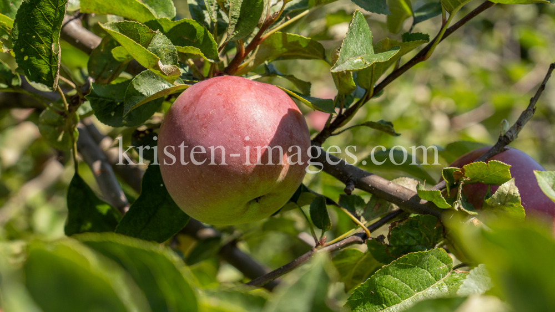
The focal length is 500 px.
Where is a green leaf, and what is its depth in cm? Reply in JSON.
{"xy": [283, 50], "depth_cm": 28.1}
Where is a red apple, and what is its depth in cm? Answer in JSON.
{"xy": [237, 136], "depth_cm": 23.0}
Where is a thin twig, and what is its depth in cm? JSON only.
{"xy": [324, 249], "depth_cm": 26.9}
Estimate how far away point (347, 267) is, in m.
0.304
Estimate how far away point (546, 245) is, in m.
0.146
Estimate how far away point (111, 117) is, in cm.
26.7
